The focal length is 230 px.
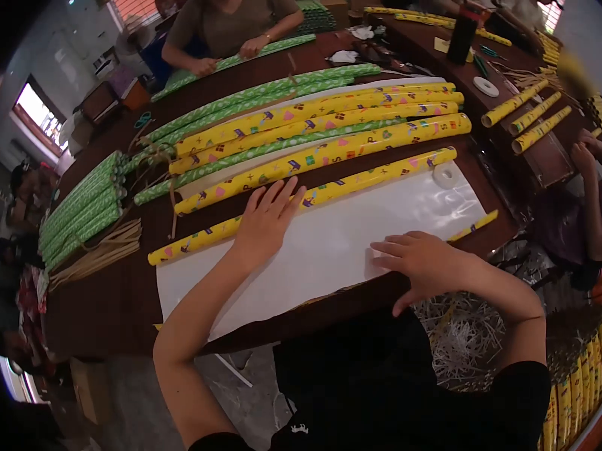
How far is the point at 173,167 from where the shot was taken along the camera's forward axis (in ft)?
1.533

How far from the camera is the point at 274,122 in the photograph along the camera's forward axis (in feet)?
1.424

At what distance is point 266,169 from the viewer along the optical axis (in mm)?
430

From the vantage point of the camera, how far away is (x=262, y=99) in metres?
0.526

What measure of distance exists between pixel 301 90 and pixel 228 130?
23.0 centimetres

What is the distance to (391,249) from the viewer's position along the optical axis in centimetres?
32.1

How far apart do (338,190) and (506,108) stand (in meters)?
0.479

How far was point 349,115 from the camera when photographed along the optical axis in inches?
17.12

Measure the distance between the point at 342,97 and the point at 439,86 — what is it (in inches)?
11.19

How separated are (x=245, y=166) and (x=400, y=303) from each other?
0.365 metres

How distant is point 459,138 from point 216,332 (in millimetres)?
669

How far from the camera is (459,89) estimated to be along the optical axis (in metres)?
0.423

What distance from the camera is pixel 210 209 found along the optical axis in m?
0.542

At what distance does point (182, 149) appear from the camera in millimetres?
429

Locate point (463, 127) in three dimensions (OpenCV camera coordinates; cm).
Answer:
(37.1, -23.3, 40.3)

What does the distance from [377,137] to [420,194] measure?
0.142 m

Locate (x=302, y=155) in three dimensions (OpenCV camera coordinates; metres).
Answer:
(0.001, -0.133, 0.428)

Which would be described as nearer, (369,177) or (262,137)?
(369,177)

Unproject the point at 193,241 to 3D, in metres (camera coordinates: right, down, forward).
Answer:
(-0.211, 0.030, 0.417)
